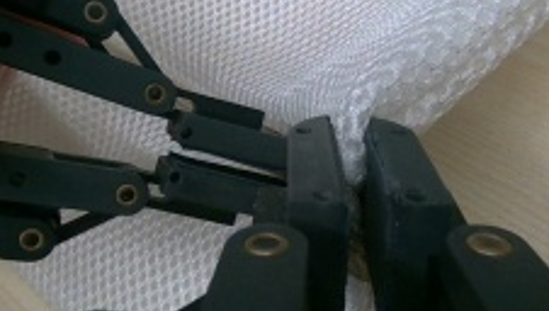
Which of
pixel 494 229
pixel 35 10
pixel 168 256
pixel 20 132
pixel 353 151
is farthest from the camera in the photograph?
pixel 20 132

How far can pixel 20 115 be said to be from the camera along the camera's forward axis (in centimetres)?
21.3

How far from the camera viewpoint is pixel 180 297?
171 mm

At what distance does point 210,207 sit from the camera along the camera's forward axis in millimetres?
127

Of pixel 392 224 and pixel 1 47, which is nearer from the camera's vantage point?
pixel 392 224

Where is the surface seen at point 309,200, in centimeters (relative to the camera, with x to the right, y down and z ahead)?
(0.5, 0.6, 7.7)

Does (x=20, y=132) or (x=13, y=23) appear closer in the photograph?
(x=13, y=23)

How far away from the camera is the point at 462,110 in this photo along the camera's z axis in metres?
0.175

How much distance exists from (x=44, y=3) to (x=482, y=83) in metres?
0.135

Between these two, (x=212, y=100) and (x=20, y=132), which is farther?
(x=20, y=132)

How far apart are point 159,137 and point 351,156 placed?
11.5 cm

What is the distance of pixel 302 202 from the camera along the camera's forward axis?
0.077 meters

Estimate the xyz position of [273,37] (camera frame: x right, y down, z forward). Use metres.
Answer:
(0.000, -0.043, 0.192)

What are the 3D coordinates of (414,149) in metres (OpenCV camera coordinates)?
(0.024, -0.001, 0.089)

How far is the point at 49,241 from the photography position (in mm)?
126

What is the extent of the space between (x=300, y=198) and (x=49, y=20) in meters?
0.084

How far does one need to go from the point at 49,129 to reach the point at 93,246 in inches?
2.03

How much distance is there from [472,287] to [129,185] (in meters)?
0.088

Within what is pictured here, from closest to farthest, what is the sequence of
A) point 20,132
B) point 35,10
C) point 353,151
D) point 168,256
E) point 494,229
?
point 494,229 → point 353,151 → point 35,10 → point 168,256 → point 20,132

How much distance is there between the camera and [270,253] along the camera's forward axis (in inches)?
2.71

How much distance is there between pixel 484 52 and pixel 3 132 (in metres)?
0.182

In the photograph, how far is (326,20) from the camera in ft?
0.606

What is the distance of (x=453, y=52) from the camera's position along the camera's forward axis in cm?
11.5
